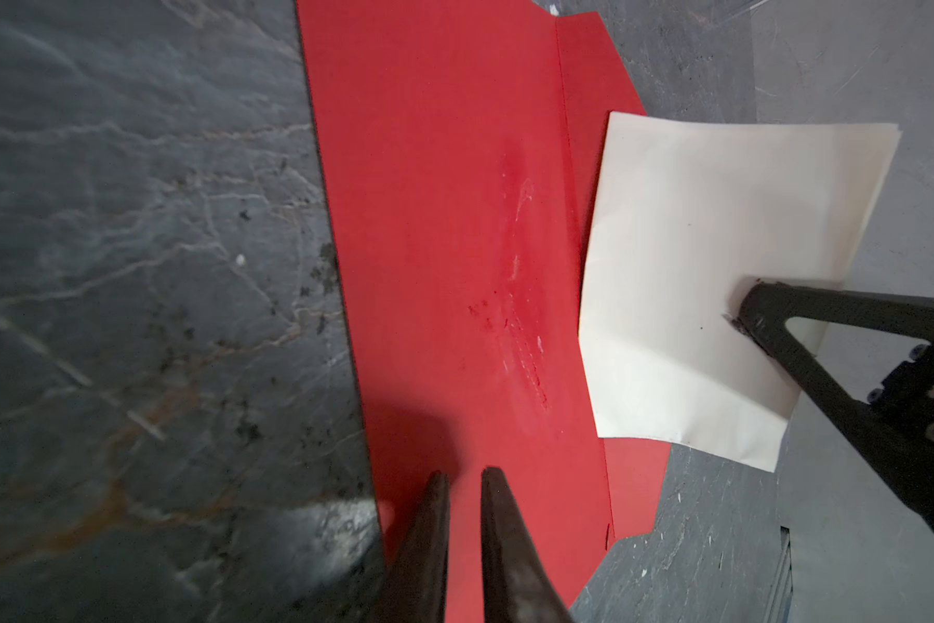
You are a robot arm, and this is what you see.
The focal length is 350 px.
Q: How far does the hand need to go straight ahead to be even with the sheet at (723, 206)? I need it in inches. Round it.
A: 3 in.
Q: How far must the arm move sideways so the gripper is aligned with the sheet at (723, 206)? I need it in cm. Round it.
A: Right 11 cm.
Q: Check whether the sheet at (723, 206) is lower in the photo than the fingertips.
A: No.
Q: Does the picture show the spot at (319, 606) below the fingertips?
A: Yes.
